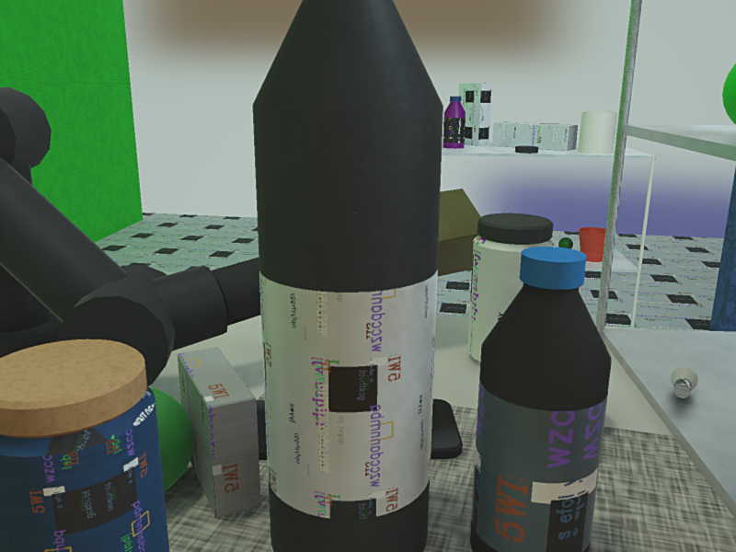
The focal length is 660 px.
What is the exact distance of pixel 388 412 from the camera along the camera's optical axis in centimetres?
30.7

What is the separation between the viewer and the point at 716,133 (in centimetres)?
49.1

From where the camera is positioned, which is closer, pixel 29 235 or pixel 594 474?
pixel 594 474

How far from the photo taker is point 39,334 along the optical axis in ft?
1.851

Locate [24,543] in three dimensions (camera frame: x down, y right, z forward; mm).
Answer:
(103, -133, 254)

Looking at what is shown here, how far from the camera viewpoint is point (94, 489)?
0.255m

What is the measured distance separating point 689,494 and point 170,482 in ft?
1.033

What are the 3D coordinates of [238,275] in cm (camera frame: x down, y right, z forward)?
(0.0, -10.4, 52.7)

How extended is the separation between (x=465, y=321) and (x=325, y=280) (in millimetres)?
434

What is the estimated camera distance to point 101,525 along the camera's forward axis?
260 mm

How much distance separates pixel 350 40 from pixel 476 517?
9.65 inches

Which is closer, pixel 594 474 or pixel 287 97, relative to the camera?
pixel 287 97

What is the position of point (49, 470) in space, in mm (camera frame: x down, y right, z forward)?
(73, -119, 245)

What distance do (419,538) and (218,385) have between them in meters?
0.142

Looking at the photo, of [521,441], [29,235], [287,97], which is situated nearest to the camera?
[287,97]

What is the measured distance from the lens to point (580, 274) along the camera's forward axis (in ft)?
1.000

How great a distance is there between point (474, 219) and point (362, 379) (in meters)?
0.357

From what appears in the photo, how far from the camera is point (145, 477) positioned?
0.275 metres

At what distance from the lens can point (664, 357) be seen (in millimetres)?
588

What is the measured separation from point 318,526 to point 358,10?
0.238 meters

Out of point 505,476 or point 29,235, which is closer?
point 505,476

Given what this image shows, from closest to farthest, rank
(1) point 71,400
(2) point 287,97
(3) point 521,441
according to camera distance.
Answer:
(1) point 71,400 < (2) point 287,97 < (3) point 521,441

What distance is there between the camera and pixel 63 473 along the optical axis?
0.247 meters
